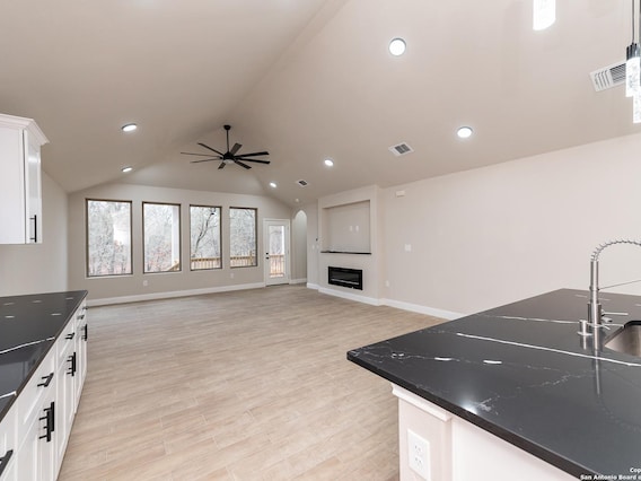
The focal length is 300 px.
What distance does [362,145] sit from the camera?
5093mm

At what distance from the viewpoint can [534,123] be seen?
143 inches

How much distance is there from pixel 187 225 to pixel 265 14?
6052 mm

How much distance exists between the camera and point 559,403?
804 mm

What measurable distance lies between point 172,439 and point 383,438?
4.87 ft

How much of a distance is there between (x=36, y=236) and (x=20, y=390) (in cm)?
189

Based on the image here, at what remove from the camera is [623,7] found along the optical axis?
2348 mm

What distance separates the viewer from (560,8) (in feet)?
8.16

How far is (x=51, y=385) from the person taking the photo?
1.52 m

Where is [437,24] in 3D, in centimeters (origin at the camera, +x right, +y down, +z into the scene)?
(111, -206, 287)

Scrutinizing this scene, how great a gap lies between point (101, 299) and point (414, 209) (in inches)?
271

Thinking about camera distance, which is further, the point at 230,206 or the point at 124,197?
the point at 230,206

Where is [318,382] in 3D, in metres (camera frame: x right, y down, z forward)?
(-0.02, 1.38, 2.92)

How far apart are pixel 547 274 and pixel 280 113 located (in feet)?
15.3

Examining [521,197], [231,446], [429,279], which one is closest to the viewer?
[231,446]

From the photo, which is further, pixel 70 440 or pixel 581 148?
pixel 581 148

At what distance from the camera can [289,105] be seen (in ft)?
15.7

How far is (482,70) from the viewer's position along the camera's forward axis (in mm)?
3170

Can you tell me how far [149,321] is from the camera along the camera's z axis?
5177 millimetres

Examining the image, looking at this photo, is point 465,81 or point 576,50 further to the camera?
point 465,81

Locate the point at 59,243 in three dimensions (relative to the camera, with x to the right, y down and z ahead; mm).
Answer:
(-4717, 47, 5336)

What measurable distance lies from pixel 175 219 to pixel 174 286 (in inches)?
65.8

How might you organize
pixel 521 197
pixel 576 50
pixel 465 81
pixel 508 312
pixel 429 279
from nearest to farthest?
pixel 508 312, pixel 576 50, pixel 465 81, pixel 521 197, pixel 429 279
